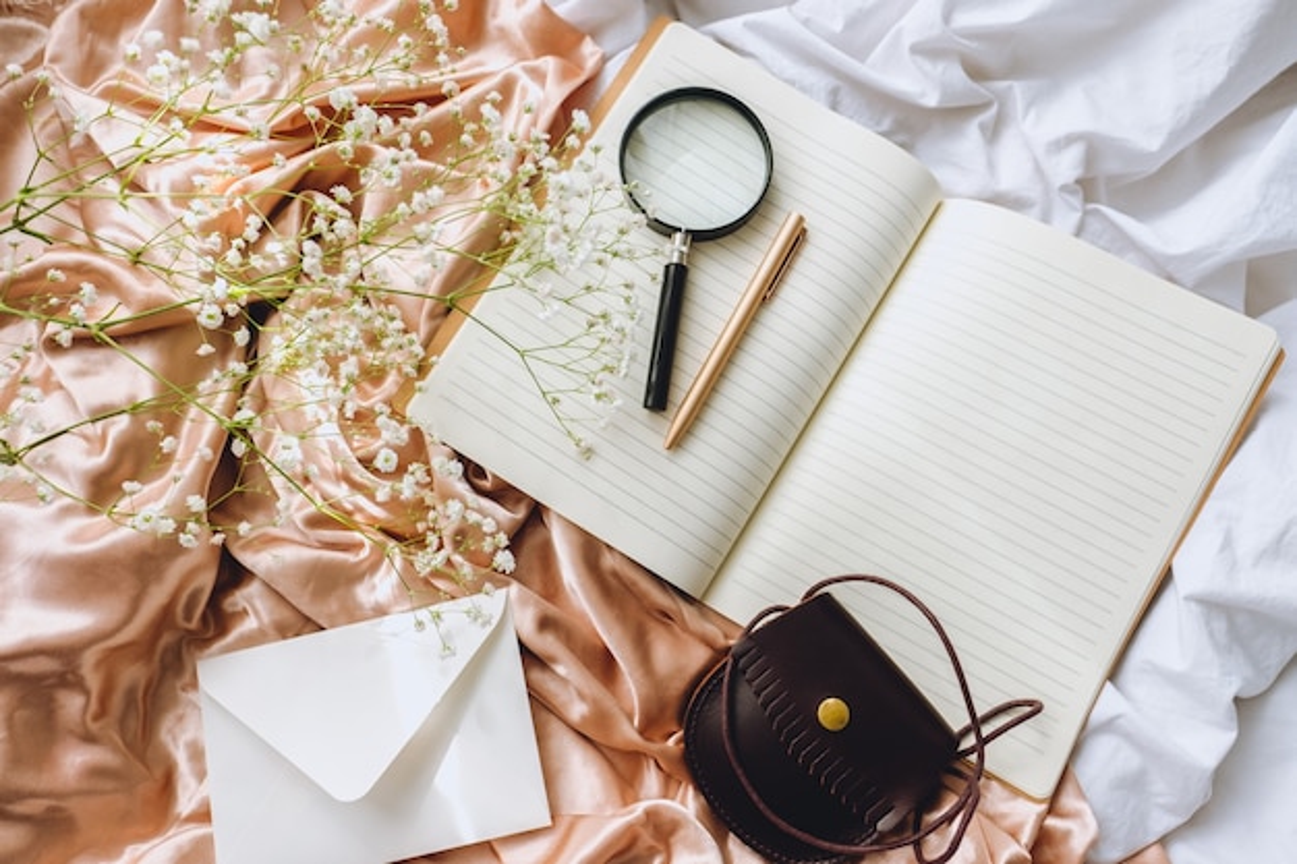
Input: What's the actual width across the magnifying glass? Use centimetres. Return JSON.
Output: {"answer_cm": 6.9}
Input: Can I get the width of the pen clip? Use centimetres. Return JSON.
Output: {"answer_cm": 0.5}
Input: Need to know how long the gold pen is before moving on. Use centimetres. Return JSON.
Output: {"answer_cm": 13.4}
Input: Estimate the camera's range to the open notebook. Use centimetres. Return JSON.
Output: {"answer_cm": 88.8}
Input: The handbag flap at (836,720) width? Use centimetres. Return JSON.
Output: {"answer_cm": 11.5}
